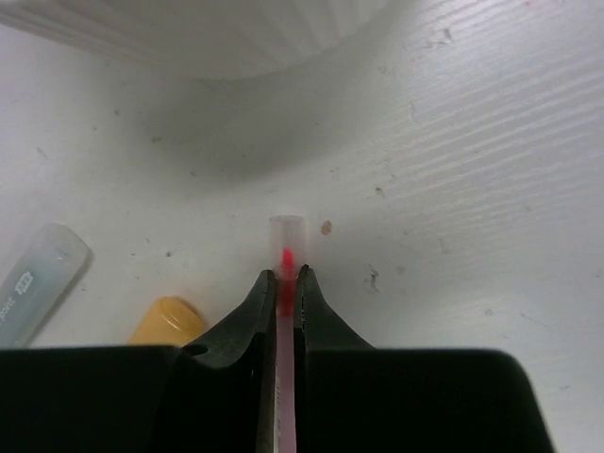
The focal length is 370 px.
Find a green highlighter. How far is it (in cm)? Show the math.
Location: (38, 275)
Edge pixels: (11, 271), (55, 303)
Apparent size = sqrt((55 - 11)^2 + (303 - 271)^2) = 54 px
Physical size: about 2.3 cm
Distance from the camera = focal length * physical size / apparent size = 370 * 2.3 / 54 = 15.8 cm
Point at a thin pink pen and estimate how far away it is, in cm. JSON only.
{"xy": [286, 236], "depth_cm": 14.8}
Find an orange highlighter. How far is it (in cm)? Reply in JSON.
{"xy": [168, 321], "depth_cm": 15.0}
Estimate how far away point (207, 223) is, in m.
0.15
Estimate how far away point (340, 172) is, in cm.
13.9
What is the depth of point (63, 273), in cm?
16.0
